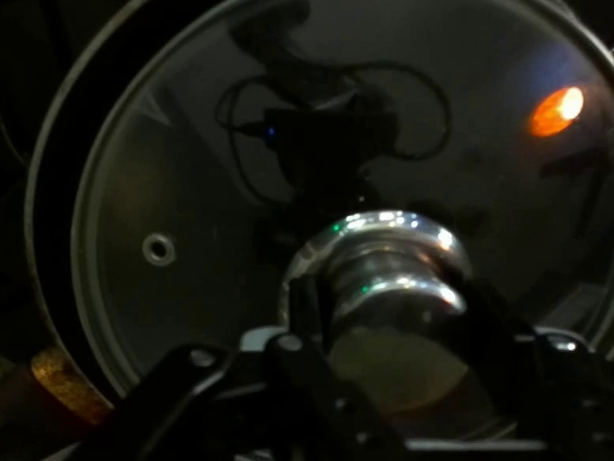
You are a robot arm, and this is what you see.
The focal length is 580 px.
how wide the orange glint is?
Around 1.2 centimeters.

Now find how far the pan near (x=51, y=206) is from the orange glint near (x=556, y=112).
Around 15.8 centimeters.

